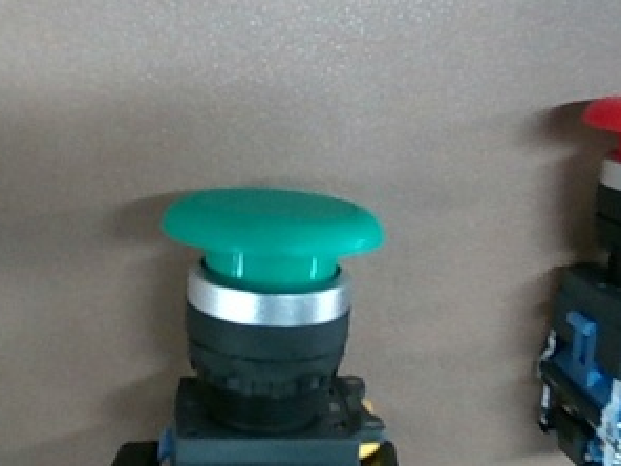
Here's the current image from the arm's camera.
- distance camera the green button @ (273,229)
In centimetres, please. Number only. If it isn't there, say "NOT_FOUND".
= 13.2
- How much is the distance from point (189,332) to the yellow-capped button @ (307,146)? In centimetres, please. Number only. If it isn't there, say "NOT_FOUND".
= NOT_FOUND
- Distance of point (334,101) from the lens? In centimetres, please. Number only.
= 16.2
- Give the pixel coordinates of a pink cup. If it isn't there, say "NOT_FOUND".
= NOT_FOUND
